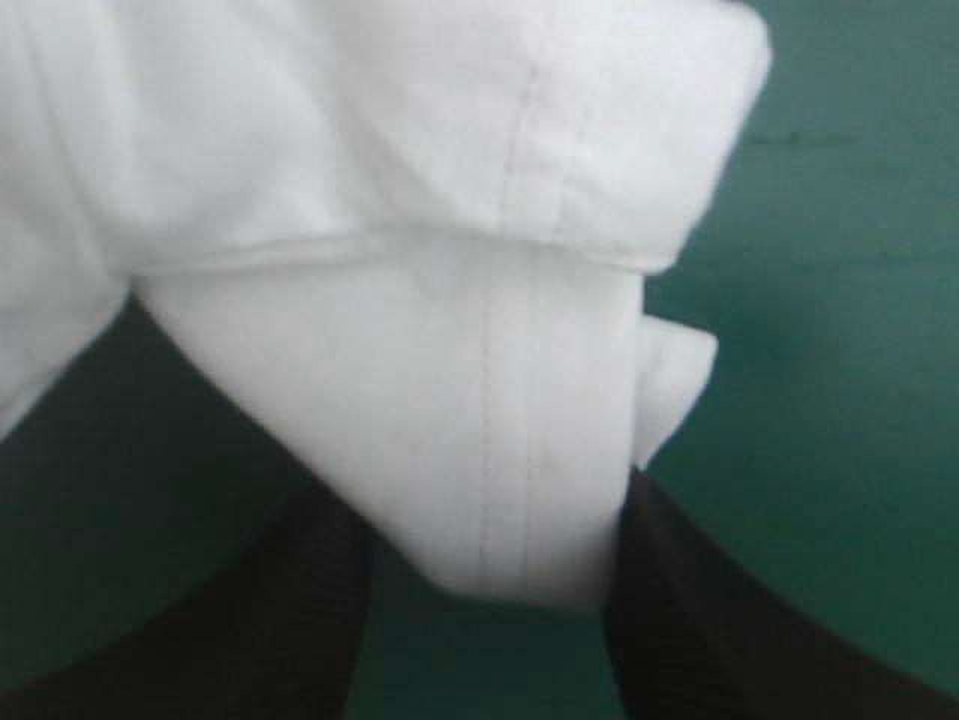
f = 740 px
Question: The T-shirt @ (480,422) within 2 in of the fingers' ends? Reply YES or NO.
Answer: YES

